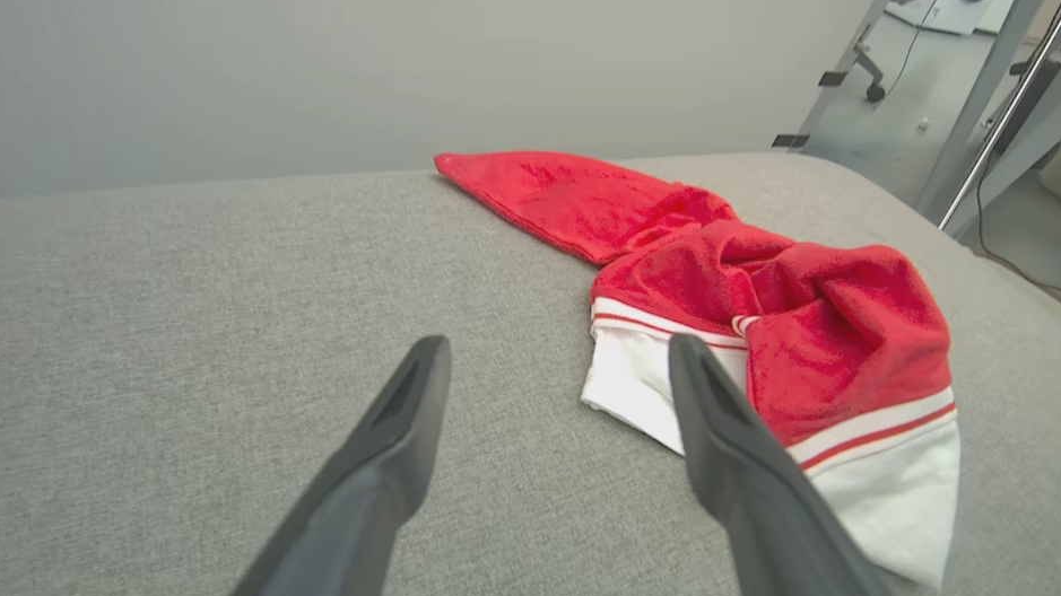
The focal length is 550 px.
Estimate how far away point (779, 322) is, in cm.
24.7
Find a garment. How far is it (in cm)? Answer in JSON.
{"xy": [817, 322], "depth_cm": 24.7}
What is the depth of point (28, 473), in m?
0.185
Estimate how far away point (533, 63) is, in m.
0.570
